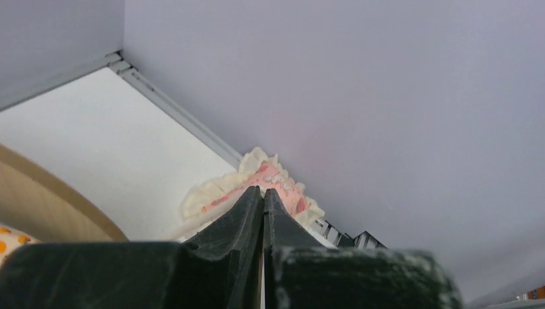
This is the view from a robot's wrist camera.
Q: distance between pixel (261, 156) and pixel (356, 127) in m? 0.220
How far away from the viewer does pixel (261, 156) sit in m? 0.648
Please verify whether the lens is less than 0.3 metres from pixel (53, 30). Answer yes or no. No.
In the actual world, pixel (53, 30) is how far from pixel (95, 191) in m? 0.304
Give me the range from the camera to pixel (11, 186). Use m. 0.241
